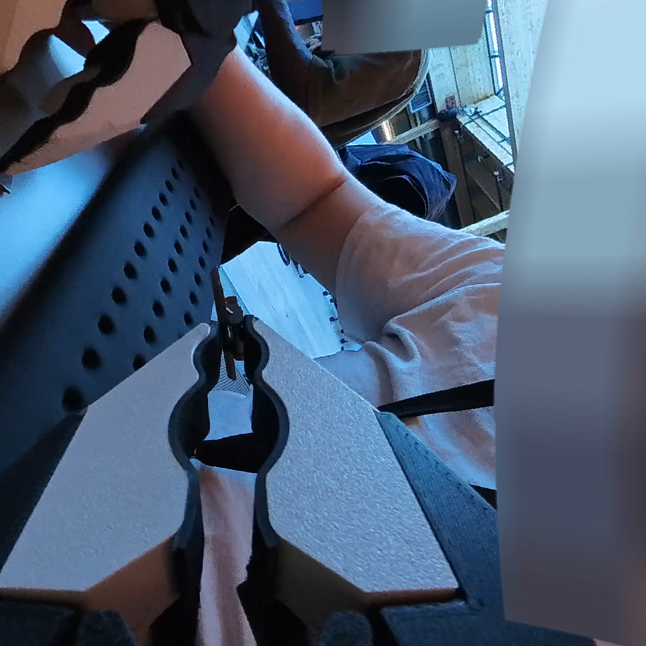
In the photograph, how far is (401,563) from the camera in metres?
0.068

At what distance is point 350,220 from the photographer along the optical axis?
0.452 m

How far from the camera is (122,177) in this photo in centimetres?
25.7

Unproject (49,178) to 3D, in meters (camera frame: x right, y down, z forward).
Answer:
(-0.129, -0.067, 0.210)

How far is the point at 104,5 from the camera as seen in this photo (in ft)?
0.715

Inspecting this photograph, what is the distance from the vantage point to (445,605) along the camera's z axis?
0.064m

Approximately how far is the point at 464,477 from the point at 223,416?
0.141 metres

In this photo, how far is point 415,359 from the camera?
0.339m

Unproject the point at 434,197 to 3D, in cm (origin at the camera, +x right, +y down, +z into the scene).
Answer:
(25.3, -29.5, 126.8)

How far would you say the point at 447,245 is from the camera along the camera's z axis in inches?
16.65

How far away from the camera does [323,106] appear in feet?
3.319

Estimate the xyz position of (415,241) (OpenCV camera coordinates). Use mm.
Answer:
(71, -65, 428)

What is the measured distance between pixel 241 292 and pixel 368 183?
173.7cm

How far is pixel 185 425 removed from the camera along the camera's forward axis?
0.093m
